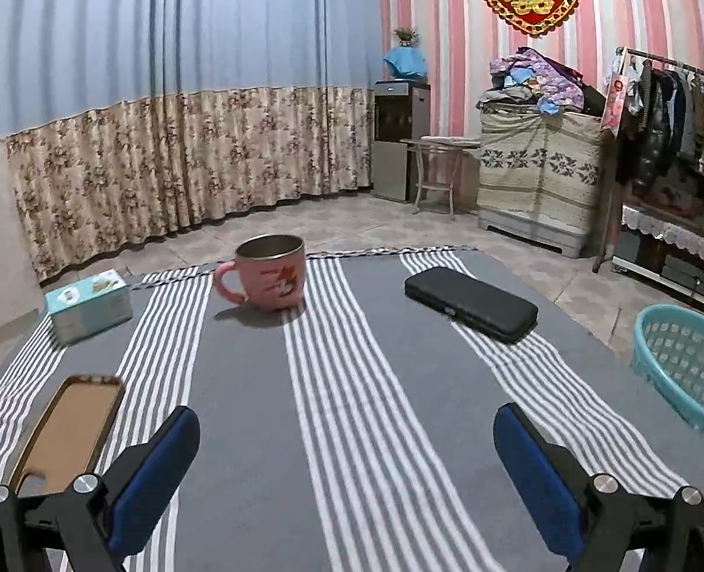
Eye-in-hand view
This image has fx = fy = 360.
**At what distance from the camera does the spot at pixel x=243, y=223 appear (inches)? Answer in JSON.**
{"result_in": 94.4}

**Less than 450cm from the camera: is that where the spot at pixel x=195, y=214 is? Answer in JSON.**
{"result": true}

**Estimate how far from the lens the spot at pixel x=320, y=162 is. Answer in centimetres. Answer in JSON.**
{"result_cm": 282.2}

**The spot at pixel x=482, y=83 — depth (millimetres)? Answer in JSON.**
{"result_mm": 2328}

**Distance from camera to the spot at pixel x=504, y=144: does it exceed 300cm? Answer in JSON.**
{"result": false}

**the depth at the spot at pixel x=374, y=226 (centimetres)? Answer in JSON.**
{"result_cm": 230.0}

